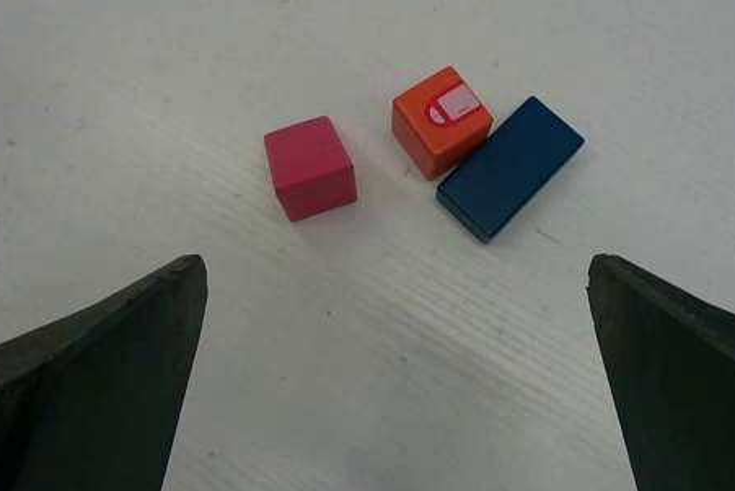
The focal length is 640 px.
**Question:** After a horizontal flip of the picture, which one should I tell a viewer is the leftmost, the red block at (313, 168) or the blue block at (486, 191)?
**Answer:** The blue block.

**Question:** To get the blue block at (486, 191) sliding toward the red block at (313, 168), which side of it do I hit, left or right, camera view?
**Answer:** Right.

